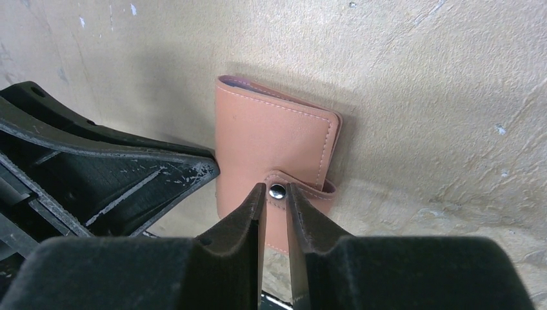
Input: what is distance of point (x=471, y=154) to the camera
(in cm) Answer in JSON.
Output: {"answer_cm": 11.9}
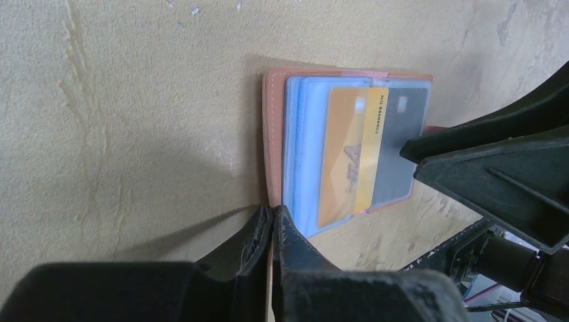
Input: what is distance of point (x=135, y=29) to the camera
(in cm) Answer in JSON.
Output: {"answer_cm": 10.3}
